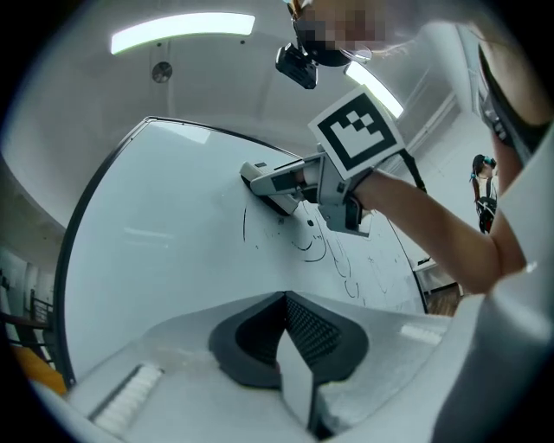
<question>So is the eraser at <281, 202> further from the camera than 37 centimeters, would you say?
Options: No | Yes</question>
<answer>No</answer>
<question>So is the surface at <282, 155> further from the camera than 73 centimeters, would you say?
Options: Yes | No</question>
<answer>No</answer>
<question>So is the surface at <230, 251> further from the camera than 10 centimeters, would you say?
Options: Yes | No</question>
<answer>Yes</answer>
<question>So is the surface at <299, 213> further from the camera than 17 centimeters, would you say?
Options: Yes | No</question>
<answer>Yes</answer>
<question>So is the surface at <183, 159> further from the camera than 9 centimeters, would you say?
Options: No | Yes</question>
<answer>Yes</answer>
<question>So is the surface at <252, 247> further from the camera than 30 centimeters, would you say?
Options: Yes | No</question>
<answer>No</answer>
